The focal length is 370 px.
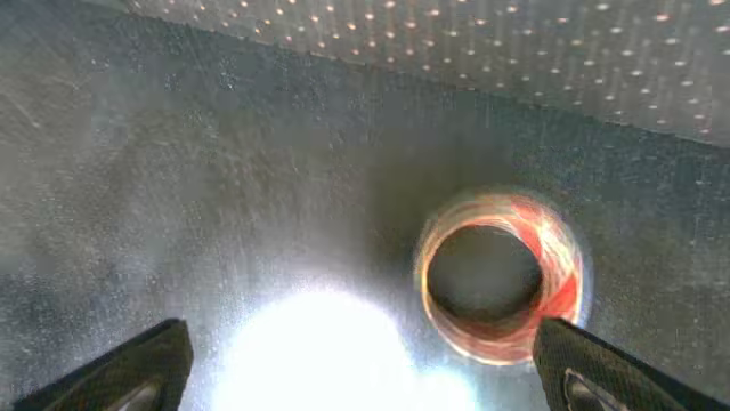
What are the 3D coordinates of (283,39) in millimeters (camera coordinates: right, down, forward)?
(-59, -126, 276)

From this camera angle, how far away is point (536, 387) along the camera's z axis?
22.9cm

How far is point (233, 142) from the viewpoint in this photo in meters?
0.277

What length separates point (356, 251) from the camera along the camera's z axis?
255 millimetres

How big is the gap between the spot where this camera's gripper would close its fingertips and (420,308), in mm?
154

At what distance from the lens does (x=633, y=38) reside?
18.6cm

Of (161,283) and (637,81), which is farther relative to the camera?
(161,283)

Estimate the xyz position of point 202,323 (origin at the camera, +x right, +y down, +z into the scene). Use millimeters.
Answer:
(-112, 80, 259)

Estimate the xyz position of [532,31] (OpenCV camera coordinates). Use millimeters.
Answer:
(92, -97, 202)

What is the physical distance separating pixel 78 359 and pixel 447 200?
285 mm

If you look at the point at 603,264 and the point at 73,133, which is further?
the point at 73,133

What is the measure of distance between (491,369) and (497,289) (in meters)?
0.050

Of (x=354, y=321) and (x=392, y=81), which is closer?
(x=354, y=321)

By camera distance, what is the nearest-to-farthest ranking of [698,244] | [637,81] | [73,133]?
[637,81] < [698,244] < [73,133]

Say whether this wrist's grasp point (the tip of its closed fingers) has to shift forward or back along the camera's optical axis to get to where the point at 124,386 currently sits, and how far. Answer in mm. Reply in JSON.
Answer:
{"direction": "back", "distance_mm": 28}

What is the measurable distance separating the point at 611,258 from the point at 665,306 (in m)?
0.041

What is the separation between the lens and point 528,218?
9.54 inches

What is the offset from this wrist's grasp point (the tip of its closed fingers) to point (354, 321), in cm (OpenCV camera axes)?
(-0.6, 4.4, 14.9)

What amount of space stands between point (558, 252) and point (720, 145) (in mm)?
137

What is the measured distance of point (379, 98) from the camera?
270 mm

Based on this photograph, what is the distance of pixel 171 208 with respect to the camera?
275mm

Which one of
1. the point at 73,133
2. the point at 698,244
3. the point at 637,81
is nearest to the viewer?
the point at 637,81

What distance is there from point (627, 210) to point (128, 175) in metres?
0.353

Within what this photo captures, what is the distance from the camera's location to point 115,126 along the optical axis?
0.290m

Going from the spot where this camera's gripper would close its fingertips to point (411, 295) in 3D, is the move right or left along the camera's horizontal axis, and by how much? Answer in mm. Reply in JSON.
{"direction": "right", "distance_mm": 31}

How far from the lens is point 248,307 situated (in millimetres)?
257

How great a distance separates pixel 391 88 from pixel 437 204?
9.1cm
